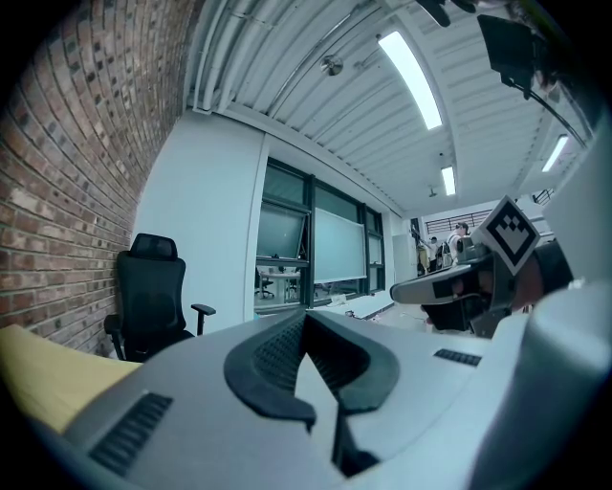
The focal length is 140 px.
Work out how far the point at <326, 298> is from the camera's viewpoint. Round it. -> The camera is 8 feet from the point at <326, 298>.
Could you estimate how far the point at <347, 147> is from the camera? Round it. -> The point at <347, 147> sits about 7 feet away.
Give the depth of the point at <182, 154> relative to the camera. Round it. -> Its depth is about 3 feet.
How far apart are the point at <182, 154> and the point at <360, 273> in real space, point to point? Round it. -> Approximately 12 feet.
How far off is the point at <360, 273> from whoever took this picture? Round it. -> It's roughly 10 feet from the lens.
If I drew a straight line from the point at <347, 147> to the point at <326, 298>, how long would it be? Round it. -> It comes to 8 feet.
